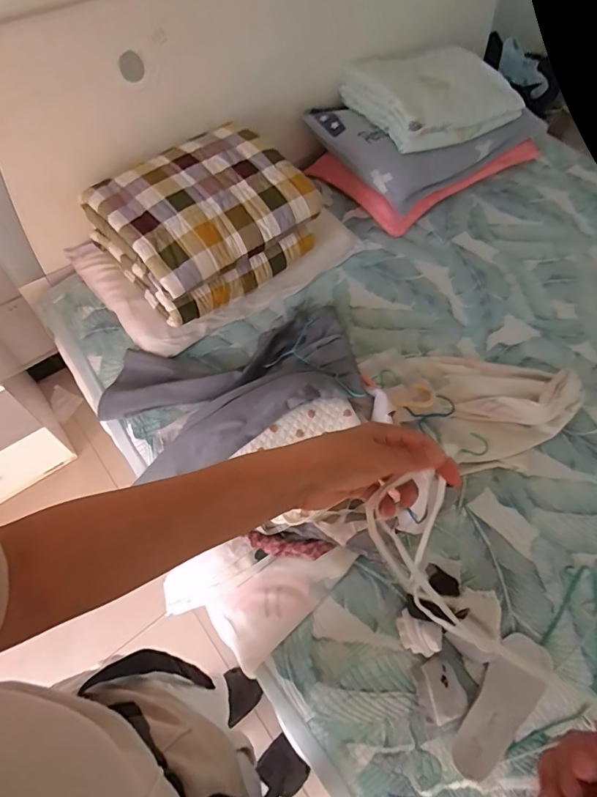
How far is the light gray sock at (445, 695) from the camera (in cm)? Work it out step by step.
Opposite edges: (425, 662), (456, 720)
Physical size ≈ 11.4 cm
Size in pixels = √((456 - 425)² + (720 - 662)²) = 66 px
Focal length ≈ 450 px
Depth = focal length · physical size / size in pixels = 450 · 11.4 / 66 = 77.7 cm
